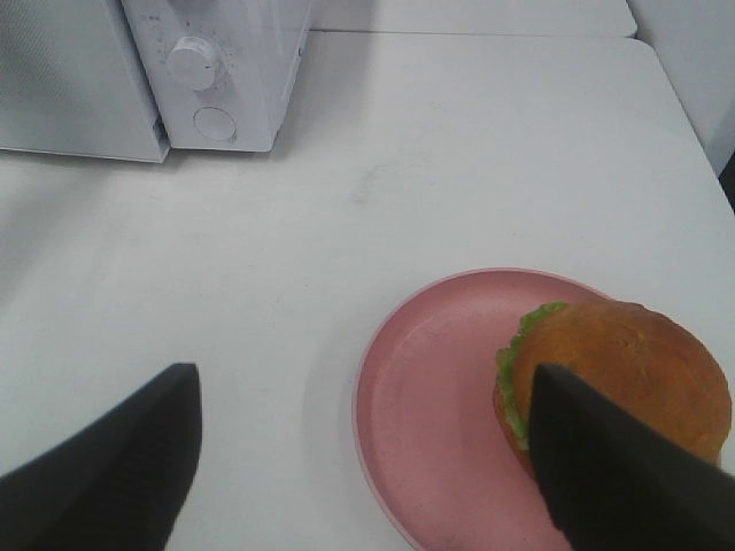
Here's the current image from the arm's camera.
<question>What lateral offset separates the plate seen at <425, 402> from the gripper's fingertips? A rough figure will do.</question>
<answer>Right by 4 centimetres</answer>
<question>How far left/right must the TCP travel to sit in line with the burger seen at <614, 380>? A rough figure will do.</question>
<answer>Right by 12 centimetres</answer>
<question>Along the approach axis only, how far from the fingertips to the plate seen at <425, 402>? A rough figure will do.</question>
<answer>Roughly 21 centimetres</answer>
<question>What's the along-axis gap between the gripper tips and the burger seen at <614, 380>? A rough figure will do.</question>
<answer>Roughly 13 centimetres</answer>
